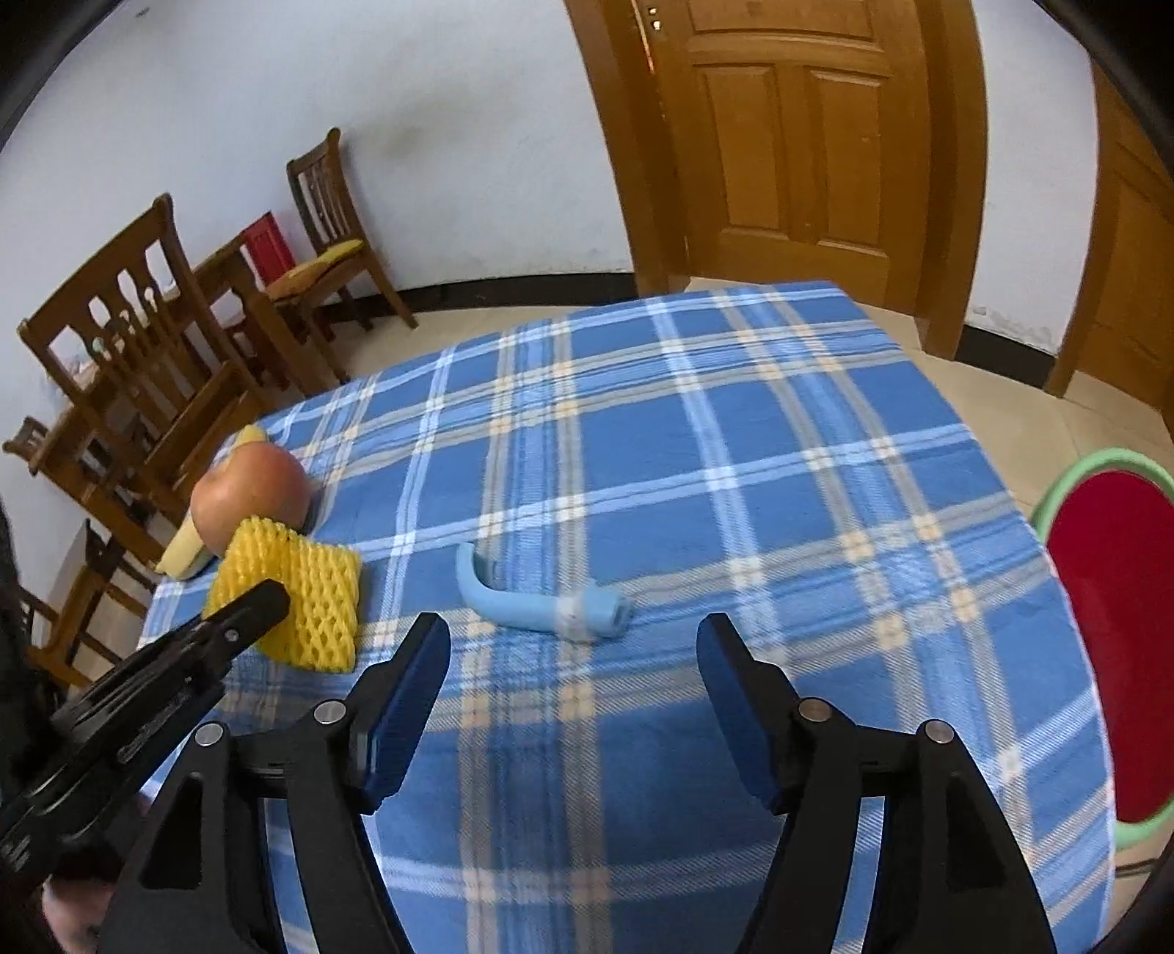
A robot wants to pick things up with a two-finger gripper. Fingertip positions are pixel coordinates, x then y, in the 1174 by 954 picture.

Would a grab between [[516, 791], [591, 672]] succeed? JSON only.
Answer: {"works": false, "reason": "misses"}

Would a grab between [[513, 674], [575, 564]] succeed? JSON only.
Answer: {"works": true}

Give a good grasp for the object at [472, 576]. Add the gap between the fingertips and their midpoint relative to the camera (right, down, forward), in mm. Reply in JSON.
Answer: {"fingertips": [[503, 657], [544, 577]], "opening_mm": 35, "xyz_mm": [-19, 42, 163]}

